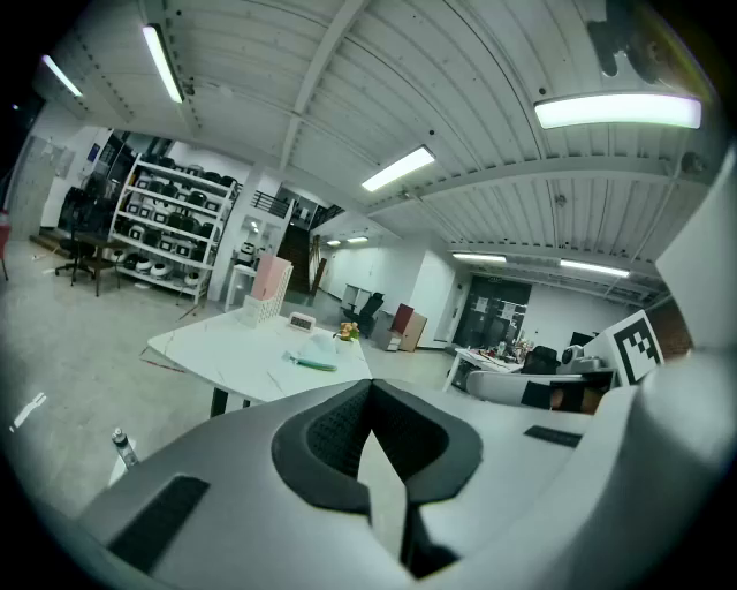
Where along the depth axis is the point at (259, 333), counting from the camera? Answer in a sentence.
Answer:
The range from the camera to the point at (259, 333) is 633 mm.
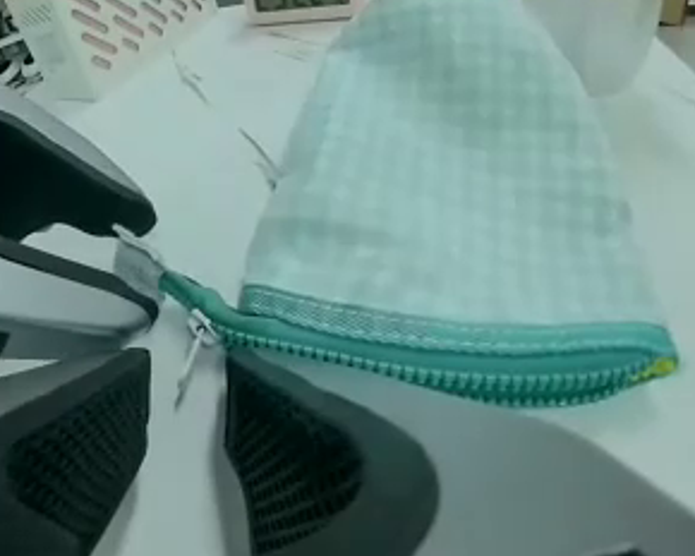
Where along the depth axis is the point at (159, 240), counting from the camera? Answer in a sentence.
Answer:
The range from the camera to the point at (159, 240) is 151 mm.
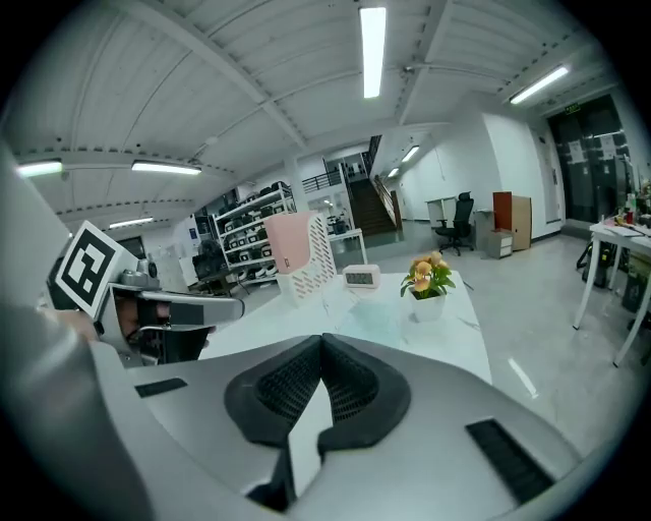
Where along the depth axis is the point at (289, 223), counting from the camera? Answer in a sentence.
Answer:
The range from the camera to the point at (289, 223) is 515 mm.
